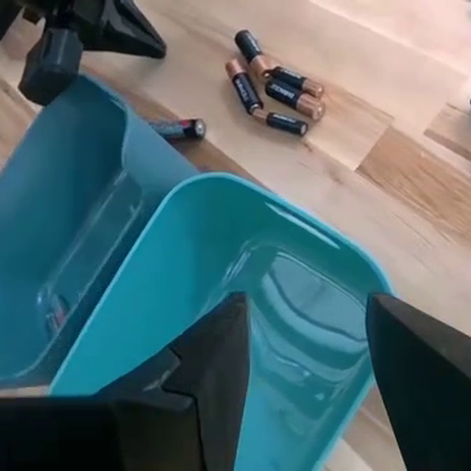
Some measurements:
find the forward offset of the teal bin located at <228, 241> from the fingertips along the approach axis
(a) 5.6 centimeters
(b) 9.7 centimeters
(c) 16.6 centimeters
(c)
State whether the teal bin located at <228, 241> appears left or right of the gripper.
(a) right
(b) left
(b)
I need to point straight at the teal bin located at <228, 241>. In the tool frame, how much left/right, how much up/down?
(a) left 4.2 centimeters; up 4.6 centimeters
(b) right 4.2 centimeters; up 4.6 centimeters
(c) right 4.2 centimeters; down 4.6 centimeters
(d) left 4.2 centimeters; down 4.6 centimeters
(d)
